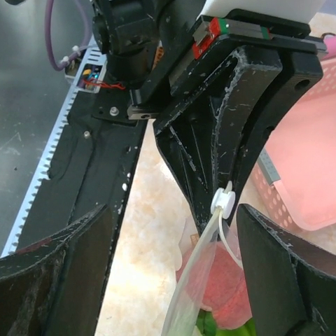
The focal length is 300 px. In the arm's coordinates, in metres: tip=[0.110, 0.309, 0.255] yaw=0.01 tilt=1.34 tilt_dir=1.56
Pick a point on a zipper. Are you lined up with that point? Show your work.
Zipper: at (223, 200)
Going straight down, the gripper lands at: (158, 277)
Error right in the picture ≈ 0.028 m
Error up in the picture ≈ 0.011 m
Picture right, in the arm's axes = (cos(yaw), sin(yaw)) = (cos(0.01), sin(0.01)) = (1.000, 0.010)
Picture up, in the arm's axes = (-sin(yaw), cos(yaw)) = (-0.010, 1.000)
Move = error right × picture right + error up × picture up = 0.028 × (1.000, 0.010) + 0.011 × (-0.010, 1.000) = (0.028, 0.011) m
Target = tip + move = (0.110, 0.309) + (0.028, 0.011) = (0.138, 0.320) m
Length of the move = √(0.028² + 0.011²) = 0.030 m
Lined up (within 0.02 m)? 0.030 ≥ 0.02, so no
